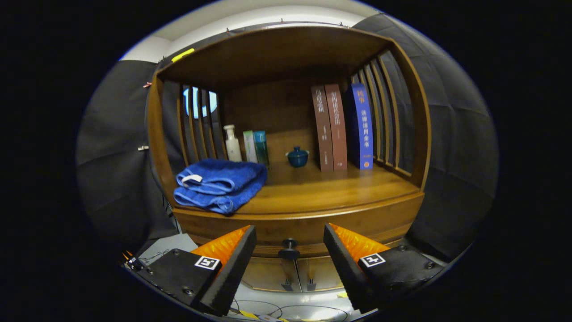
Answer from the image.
| pixel of the small blue lidded cup | (297,157) |
| d(pixel (201,94), pixel (369,124)) | 20.3 inches |
| folded blue towel visible | Yes |
| pixel (339,160) to pixel (353,85) straight line | 9.4 inches |
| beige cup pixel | Beige cup not found |
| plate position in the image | Not in view |
